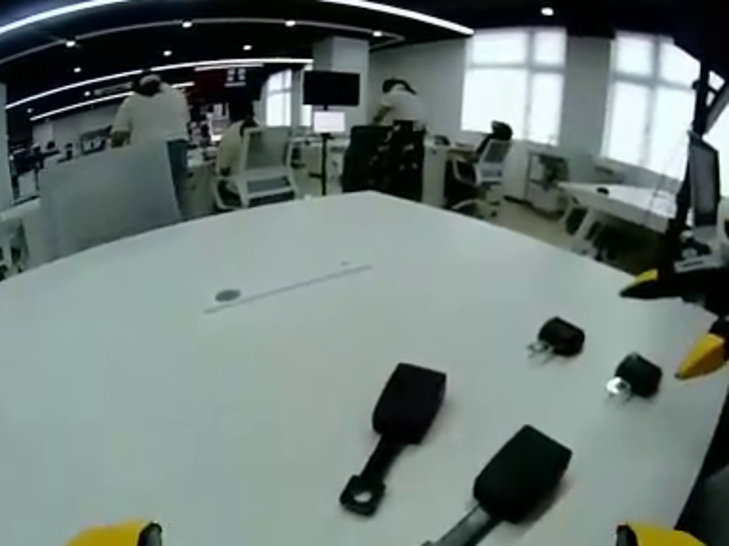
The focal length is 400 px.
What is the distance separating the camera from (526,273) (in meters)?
0.680

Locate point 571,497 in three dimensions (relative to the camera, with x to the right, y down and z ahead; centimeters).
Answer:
(16.1, 16.9, 24.5)

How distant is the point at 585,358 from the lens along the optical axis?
0.425 metres

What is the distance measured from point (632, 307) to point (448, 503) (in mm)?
511

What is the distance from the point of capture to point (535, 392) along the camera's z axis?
1.211ft

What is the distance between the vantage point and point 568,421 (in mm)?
327

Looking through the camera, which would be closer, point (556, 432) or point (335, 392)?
point (556, 432)

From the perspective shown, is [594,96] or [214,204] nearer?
[214,204]

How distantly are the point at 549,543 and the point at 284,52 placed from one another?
24.959 feet

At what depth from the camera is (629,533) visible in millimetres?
76

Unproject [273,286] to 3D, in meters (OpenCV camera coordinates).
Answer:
(-0.142, 0.019, 0.617)

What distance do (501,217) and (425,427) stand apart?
4.189m

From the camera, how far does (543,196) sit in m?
4.529

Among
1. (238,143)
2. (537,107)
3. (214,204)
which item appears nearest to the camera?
(238,143)

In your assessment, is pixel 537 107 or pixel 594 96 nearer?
pixel 594 96

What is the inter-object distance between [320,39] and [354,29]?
0.879 metres

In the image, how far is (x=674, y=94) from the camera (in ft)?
9.790

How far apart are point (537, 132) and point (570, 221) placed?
2730mm

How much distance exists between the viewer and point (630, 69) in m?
3.317

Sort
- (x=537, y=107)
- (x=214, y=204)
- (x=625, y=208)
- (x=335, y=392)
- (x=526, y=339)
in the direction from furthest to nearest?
(x=537, y=107)
(x=214, y=204)
(x=625, y=208)
(x=526, y=339)
(x=335, y=392)

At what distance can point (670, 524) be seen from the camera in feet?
0.655

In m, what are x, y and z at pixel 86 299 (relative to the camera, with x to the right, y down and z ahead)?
(-0.500, 0.027, 0.599)

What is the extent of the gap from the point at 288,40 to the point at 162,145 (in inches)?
249.66
